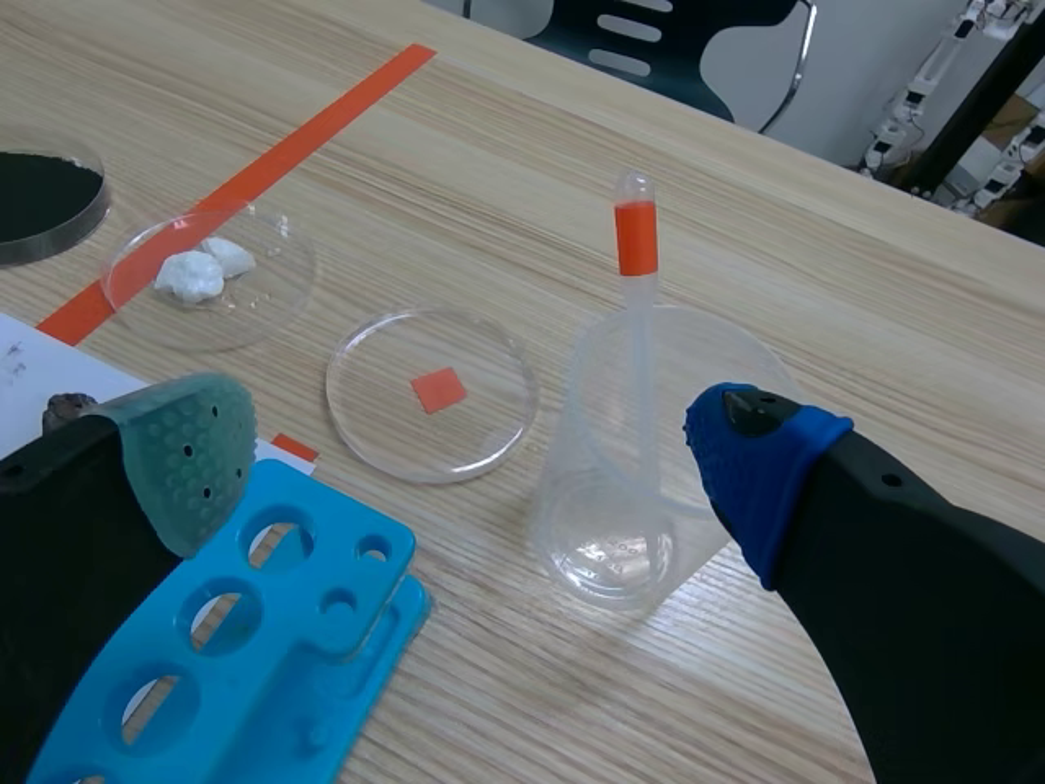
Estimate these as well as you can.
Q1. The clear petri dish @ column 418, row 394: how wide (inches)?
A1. 3.7 inches.

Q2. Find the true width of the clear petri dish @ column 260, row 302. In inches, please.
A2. 3.6 inches.

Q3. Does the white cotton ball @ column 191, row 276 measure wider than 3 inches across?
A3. No.

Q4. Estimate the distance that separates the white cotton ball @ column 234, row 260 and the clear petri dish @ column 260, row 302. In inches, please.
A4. 1.0 inches.

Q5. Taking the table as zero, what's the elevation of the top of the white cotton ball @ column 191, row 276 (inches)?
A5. 0.6 inches.

